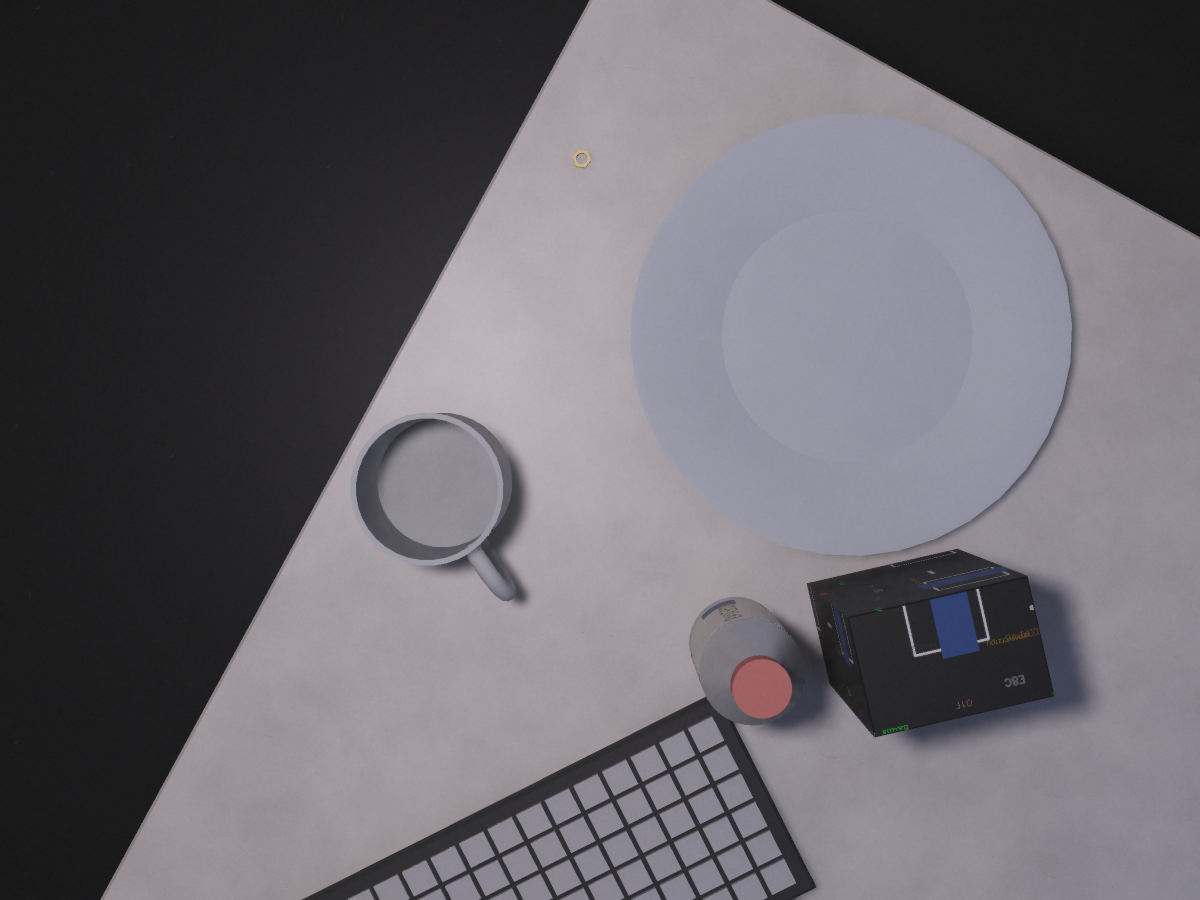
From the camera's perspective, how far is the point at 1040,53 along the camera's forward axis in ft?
5.26

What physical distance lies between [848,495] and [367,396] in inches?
30.48

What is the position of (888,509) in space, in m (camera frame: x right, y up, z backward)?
(0.171, -0.035, -0.942)

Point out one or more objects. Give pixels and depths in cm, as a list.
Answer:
- bottle (746, 661): 80.4 cm
- box (930, 640): 79.7 cm

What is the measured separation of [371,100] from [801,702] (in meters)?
0.89

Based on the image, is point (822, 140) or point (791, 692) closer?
point (791, 692)

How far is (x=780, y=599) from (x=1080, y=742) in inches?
7.89

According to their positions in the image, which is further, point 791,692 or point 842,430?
point 842,430

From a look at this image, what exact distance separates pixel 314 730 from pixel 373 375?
70.0 cm

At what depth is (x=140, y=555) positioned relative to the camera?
1.62m

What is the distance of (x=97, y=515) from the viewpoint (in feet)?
5.30

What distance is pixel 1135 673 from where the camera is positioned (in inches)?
37.68

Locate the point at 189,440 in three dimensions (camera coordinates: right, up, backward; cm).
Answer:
(-41.6, 1.0, -161.3)

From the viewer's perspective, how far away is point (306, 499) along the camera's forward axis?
161.5cm

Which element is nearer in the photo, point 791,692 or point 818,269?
point 791,692

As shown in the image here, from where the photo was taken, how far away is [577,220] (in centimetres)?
95.1

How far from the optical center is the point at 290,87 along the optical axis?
1.60 metres

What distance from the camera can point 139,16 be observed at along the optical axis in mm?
1603
